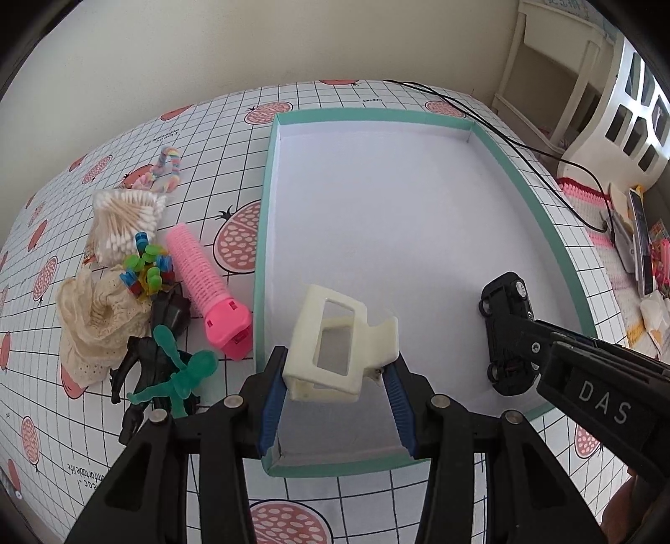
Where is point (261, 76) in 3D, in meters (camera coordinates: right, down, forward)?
(-0.137, -0.398, 0.349)

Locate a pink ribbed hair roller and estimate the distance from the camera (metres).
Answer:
[205,275], 0.140 metres

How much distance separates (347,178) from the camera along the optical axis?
0.206m

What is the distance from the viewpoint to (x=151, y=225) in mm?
170

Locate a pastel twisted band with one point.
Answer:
[167, 167]

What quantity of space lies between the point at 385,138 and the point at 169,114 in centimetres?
38.7

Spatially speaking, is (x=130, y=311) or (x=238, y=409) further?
(x=130, y=311)

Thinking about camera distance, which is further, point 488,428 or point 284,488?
point 284,488

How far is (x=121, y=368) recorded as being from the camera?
0.108m

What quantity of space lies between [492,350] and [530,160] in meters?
0.305

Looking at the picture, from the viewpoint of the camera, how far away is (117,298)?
141 mm

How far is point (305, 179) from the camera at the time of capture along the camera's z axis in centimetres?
20.6

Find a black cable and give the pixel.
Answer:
(512,143)

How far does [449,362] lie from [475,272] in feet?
0.234

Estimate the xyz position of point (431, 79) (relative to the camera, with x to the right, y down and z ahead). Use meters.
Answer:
(0.199, -0.425, 0.367)

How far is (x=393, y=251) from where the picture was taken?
174mm

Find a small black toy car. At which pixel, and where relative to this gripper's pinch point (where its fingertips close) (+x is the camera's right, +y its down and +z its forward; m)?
[496, 301], offset (0.102, -0.026, 0.007)

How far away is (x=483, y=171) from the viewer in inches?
8.72

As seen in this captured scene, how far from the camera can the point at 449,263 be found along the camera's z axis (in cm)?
17.1

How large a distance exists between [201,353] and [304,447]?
7.7cm

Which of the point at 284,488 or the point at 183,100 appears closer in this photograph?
the point at 284,488
